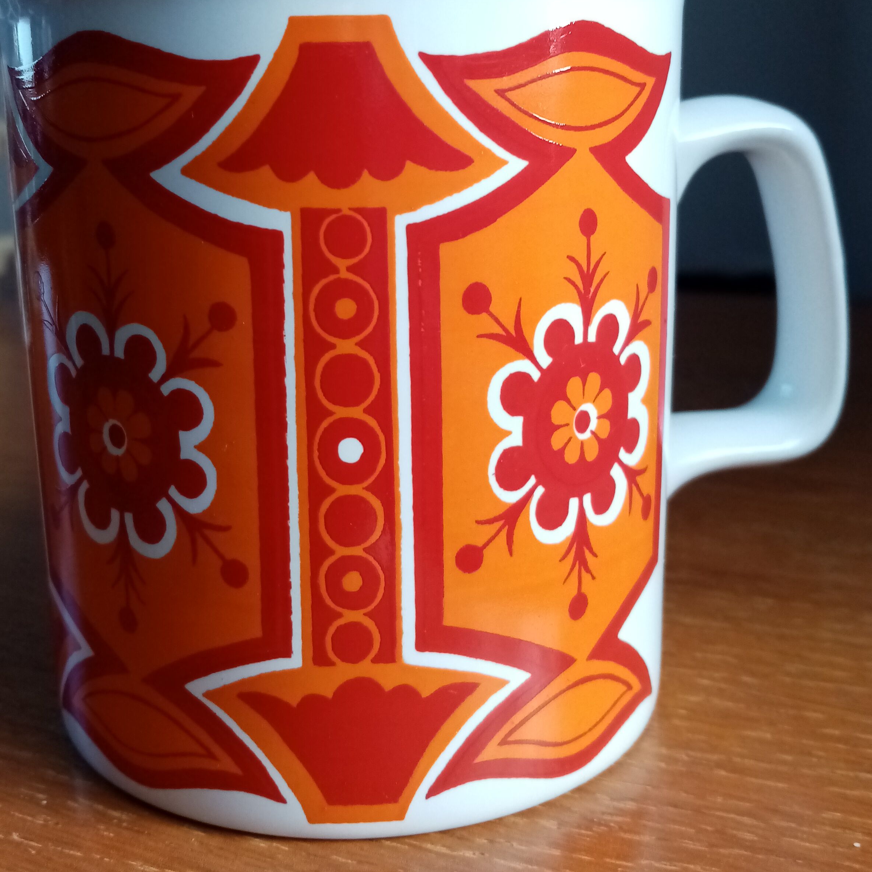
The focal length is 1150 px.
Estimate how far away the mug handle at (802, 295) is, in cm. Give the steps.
Edges: (763, 101), (756, 464)
True span ≈ 4.7 cm
Span in pixels = sqrt((763 - 756)^2 + (464 - 101)^2) = 363 px
Depth = focal length * true span / span in pixels = 1150 * 4.7 / 363 = 14.9 cm
